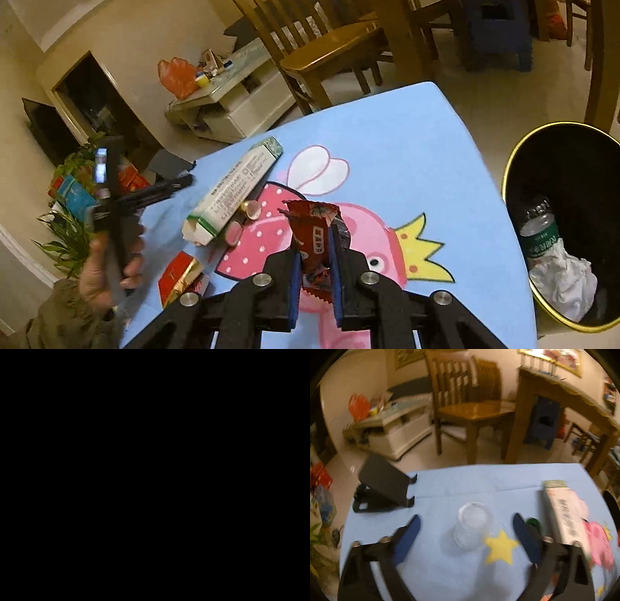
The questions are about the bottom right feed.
If I'm looking through this camera, how far away is pixel column 385, row 416, in mm? Digits only. -> 695
depth from camera for pixel column 446, row 424
Answer in mm. Digits only. -> 1479
Distance of pixel column 458, row 532 relative to pixel column 385, row 416, in mm? Digits only. -> 1039
What is the distance between pixel column 508, row 406 and pixel column 476, row 582, measured point to point, in mm? Digits only. -> 1106
Estimate the distance from the camera to pixel column 496, row 432. Answer in mm. Digits only. -> 1333
Please estimate how far pixel column 496, row 432 lies from pixel column 446, row 424. Answer in mm. Digits only. -> 678
Guess how far pixel column 410, row 399 is from the lens. Answer in mm. Digits only. -> 1471
Need to know the nearer one: pixel column 476, row 582 or pixel column 508, row 406. -> pixel column 476, row 582
